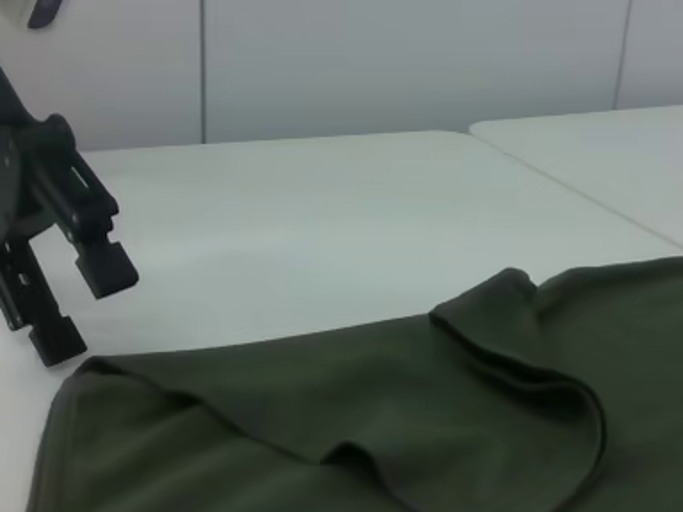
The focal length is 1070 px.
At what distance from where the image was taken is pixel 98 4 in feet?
2.66

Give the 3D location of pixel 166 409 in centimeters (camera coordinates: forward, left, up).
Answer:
(43.8, 7.1, -6.2)

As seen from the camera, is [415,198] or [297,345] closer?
[297,345]

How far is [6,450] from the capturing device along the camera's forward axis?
16.75 inches

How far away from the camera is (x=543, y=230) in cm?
67.3

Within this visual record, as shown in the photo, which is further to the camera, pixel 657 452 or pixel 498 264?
pixel 498 264

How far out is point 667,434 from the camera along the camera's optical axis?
1.443ft

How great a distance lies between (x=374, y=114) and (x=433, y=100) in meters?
0.06

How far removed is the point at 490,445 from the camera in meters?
0.43

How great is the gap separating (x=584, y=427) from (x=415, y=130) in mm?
537

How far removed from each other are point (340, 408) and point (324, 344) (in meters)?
0.06

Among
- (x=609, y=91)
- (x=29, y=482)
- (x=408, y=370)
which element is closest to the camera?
(x=29, y=482)

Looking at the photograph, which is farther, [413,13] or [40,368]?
[413,13]

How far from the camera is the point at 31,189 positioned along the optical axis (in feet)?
1.42

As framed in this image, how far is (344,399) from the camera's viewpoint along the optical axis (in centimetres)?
45.1

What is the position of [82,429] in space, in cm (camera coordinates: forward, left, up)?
(42.4, 10.1, -6.8)

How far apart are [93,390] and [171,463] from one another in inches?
2.40

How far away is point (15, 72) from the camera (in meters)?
0.81

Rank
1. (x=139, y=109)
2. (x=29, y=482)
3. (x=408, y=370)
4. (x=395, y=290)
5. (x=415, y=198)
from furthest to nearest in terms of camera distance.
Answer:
(x=139, y=109) > (x=415, y=198) > (x=395, y=290) > (x=408, y=370) > (x=29, y=482)

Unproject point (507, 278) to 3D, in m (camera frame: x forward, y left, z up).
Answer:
(0.539, -0.084, -0.011)

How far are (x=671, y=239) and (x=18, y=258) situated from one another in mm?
396

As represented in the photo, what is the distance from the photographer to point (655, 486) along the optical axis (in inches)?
15.92

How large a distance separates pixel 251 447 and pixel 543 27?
2.101 feet
